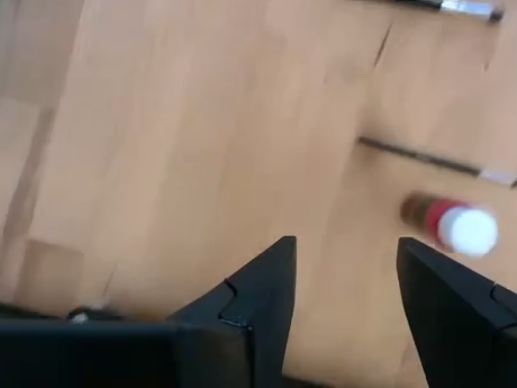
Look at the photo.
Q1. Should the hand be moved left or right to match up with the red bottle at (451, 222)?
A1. Right.

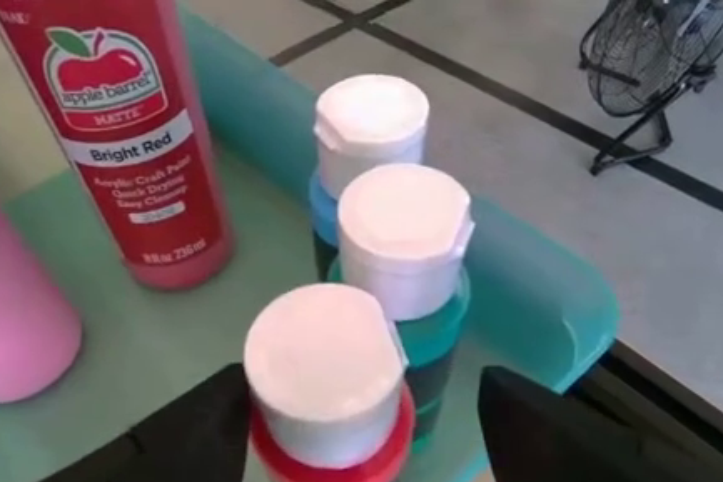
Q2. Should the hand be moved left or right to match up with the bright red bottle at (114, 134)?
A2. Left.

